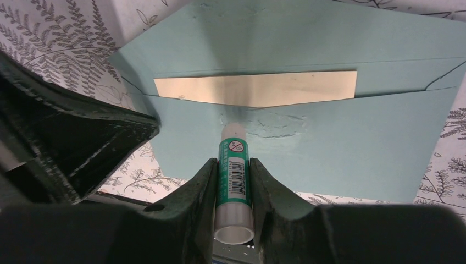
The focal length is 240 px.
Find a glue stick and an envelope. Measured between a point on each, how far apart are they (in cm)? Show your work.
Glue stick: pixel (233, 233), depth ~ 11.1 cm
Envelope: pixel (345, 148), depth ~ 16.9 cm
Difference in the image plane ~ 8.7 cm
Depth difference = 16.9 - 11.1 = 5.8 cm
Distance = sqrt(difference in the image plane**2 + depth difference**2) = sqrt(8.7**2 + 5.8**2) = 10.5 cm
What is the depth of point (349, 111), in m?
0.153
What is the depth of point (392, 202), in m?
0.186
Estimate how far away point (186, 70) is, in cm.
16.8
